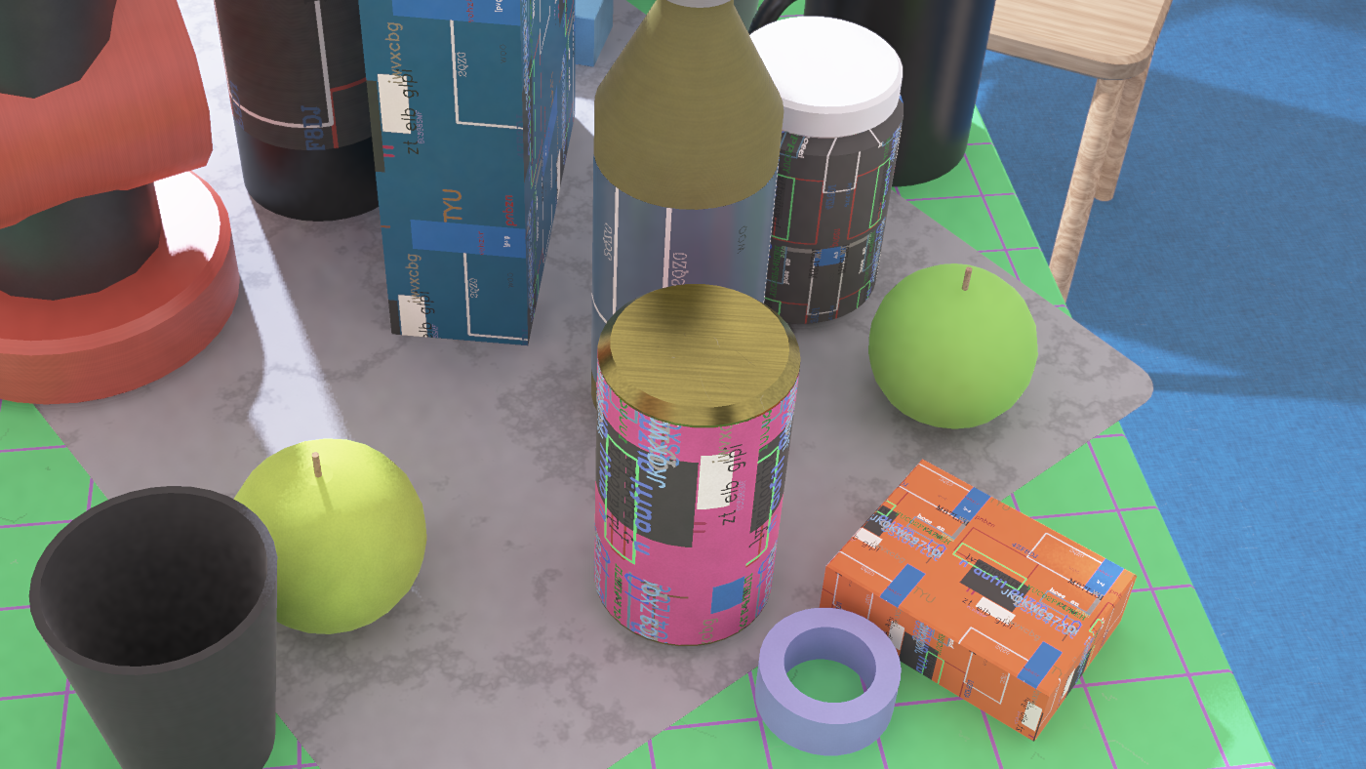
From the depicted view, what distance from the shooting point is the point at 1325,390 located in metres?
2.076

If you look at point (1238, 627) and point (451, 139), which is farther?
point (1238, 627)

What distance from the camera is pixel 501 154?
26.08 inches

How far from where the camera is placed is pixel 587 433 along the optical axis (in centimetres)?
69.9

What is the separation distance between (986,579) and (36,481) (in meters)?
0.361

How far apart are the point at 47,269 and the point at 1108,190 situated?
6.002 ft

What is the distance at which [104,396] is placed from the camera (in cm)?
69.5

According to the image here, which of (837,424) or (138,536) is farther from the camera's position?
(837,424)

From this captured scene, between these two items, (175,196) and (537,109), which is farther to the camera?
(175,196)

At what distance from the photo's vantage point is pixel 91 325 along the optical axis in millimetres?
680

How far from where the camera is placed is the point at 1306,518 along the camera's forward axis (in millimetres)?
1930

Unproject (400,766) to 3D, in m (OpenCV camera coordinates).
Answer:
(-0.095, 0.129, 0.586)

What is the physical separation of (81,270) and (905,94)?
0.362m

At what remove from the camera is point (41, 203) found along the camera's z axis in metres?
0.648

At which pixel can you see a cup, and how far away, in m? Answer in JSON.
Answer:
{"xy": [163, 609], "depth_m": 0.580}

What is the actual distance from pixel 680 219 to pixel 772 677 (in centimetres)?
16.2

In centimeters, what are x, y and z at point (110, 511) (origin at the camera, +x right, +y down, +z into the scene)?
(-18.0, 4.0, 54.8)

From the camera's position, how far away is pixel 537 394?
0.713 m
